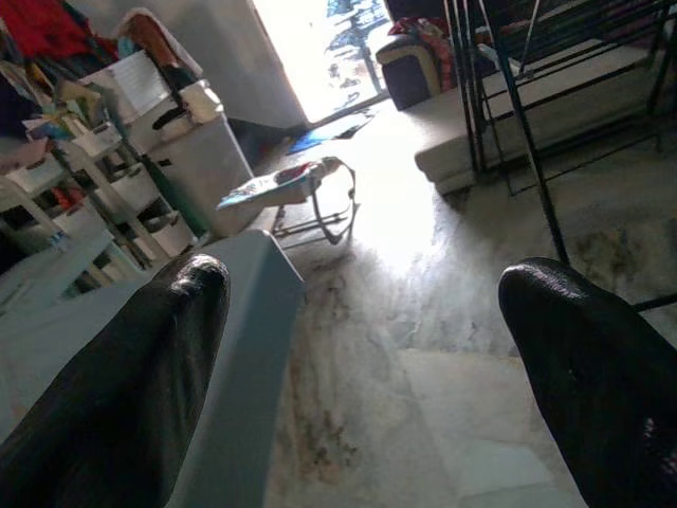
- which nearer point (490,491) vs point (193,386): point (193,386)
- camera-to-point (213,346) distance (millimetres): 92
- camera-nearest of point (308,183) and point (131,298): point (131,298)
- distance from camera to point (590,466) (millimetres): 71
